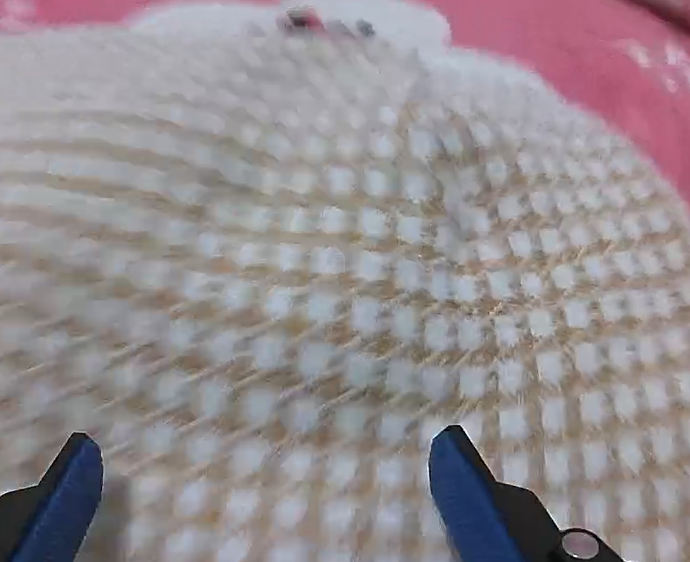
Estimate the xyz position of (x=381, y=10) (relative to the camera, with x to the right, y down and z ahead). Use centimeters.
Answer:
(2.7, -16.3, 29.3)

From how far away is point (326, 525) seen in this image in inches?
4.13

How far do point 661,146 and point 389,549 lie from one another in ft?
0.810

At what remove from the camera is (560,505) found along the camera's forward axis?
0.356 ft

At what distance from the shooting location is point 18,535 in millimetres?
63

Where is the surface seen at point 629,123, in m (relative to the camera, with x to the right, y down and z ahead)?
(0.156, -0.084, 0.249)

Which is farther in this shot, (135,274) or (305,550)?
(135,274)

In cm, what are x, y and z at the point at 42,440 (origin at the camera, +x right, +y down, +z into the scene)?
(-6.9, 3.7, 10.4)

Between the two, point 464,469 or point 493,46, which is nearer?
point 464,469

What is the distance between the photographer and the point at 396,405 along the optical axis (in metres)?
0.124

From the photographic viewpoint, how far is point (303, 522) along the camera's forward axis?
0.105 m

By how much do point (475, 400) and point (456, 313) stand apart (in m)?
0.024

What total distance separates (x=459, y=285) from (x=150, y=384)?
85 mm

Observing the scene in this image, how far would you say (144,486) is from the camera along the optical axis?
105mm

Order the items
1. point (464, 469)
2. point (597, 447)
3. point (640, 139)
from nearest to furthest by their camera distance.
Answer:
point (464, 469) < point (597, 447) < point (640, 139)

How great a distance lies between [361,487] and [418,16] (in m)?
0.277

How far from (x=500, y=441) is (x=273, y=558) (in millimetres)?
59

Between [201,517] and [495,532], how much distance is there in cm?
6.1

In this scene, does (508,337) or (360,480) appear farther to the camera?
(508,337)

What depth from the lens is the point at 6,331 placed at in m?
0.113

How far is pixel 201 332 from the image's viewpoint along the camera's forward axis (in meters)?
0.127

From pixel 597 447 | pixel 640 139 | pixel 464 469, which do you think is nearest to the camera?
pixel 464 469

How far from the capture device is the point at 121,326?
123mm
